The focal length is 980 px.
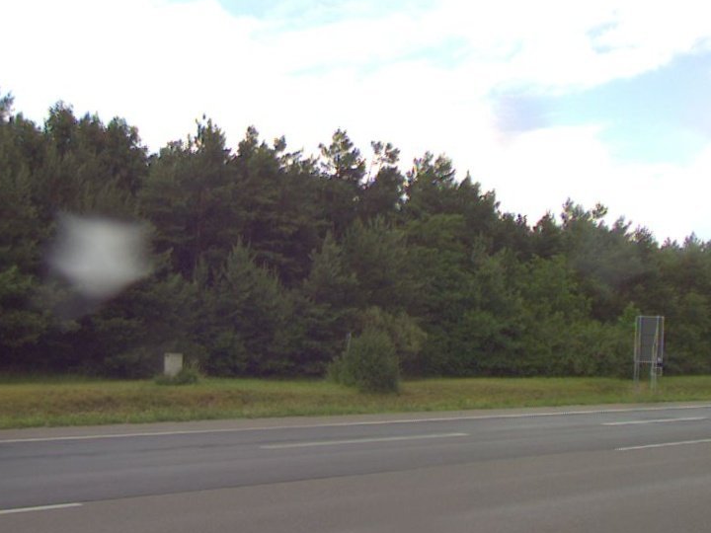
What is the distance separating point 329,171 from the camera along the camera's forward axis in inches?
2698

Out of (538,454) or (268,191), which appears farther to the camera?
(268,191)

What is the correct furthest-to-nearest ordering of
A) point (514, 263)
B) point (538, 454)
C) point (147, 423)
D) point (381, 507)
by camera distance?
1. point (514, 263)
2. point (147, 423)
3. point (538, 454)
4. point (381, 507)

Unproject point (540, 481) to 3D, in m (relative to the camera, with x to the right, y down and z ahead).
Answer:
(2.25, 2.55, 12.32)

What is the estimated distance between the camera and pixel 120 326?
123 ft

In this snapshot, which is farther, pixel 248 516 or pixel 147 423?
pixel 147 423

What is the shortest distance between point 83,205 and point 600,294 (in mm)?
37689

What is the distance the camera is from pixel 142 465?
13.1 m

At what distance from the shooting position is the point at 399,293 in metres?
50.7

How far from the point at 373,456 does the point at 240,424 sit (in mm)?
6863

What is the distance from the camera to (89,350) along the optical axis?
3893 cm

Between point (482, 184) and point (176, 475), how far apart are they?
67.9 metres

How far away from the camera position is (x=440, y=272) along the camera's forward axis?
189ft

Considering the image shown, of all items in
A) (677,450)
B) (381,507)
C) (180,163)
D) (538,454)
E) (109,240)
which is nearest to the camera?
(381,507)

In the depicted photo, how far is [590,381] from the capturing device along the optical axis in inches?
1983

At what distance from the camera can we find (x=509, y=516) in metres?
9.42

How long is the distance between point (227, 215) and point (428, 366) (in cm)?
1335

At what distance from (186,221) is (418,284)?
40.2 feet

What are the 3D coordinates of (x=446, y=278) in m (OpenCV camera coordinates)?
(5.06, 0.72, 57.67)

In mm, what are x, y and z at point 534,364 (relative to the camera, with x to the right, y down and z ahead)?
(9758, 5315, 56055)

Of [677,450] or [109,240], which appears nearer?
[677,450]

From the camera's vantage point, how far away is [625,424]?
2414 centimetres

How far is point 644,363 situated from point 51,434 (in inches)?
1758
